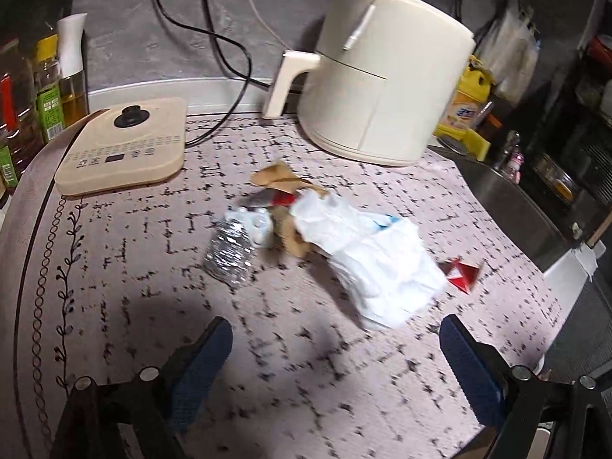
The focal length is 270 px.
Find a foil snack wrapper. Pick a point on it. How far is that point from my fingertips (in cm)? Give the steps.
Where the fingertips would meet: pixel (333, 314), depth ≈ 13.1 cm
Foil snack wrapper: pixel (230, 250), depth ≈ 18.1 cm
Ahead = object depth - fingertip depth = 18.1 - 13.1 = 5.0 cm
Right of the fingertips ≈ -7.3 cm
Down from the fingertips ≈ -3.0 cm
Distance = sqrt(ahead^2 + right^2 + down^2) = sqrt(5.0^2 + (-7.3)^2 + (-3.0)^2) = 9.3 cm
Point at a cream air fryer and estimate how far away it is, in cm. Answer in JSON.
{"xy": [386, 66], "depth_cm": 27.1}
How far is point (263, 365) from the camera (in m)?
0.165
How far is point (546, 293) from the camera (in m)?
0.316
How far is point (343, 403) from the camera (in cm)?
16.2
